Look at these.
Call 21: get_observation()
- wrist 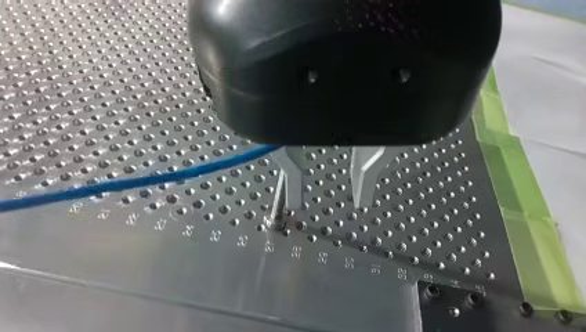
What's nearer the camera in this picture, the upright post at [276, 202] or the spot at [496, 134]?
the upright post at [276, 202]

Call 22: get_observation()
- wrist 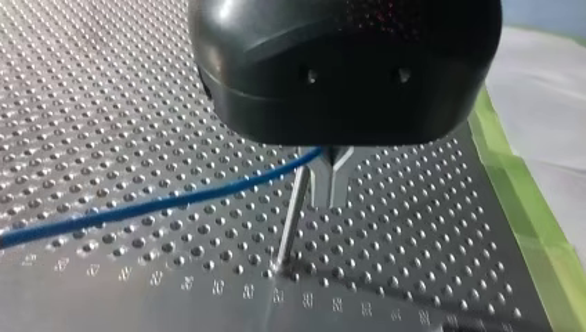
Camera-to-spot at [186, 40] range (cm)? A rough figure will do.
The depth is 52 cm.

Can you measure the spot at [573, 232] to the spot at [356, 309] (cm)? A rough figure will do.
About 23 cm apart.

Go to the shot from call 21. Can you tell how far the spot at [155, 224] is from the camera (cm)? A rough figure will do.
It's roughly 30 cm from the lens.

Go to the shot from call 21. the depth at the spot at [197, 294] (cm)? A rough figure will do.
About 27 cm from the camera.

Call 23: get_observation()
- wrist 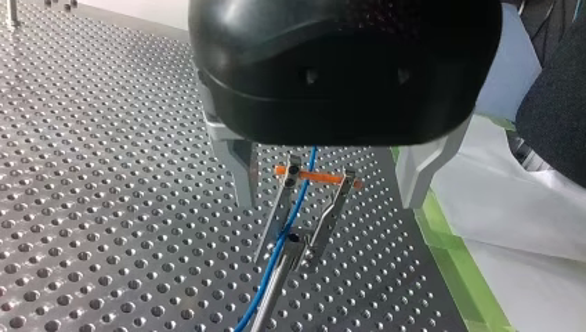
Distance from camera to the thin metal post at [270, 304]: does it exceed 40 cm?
no

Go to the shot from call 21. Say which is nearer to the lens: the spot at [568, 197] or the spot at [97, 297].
The spot at [97, 297] sits closer.

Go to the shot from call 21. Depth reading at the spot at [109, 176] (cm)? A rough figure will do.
32 cm.

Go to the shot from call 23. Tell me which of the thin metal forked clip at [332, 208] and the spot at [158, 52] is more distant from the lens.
It would be the spot at [158, 52].

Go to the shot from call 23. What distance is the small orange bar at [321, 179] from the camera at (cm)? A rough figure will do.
18 cm from the camera.

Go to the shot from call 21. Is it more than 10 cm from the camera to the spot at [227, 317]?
yes

